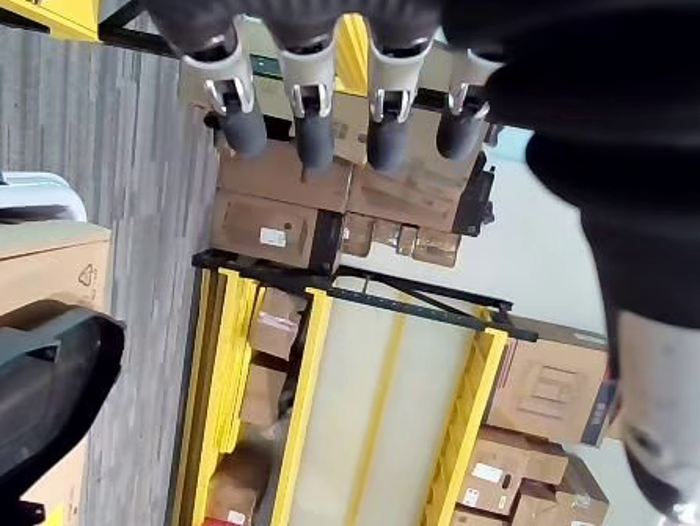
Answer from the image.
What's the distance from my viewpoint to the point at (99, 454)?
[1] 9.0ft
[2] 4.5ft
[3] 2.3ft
2
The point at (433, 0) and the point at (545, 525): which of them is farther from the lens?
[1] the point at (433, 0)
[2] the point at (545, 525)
2
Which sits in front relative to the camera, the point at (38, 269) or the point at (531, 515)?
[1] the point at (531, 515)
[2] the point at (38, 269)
2
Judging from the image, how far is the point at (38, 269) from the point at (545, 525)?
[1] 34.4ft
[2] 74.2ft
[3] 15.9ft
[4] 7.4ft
4
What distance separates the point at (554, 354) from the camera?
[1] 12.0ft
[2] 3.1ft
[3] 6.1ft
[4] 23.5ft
3
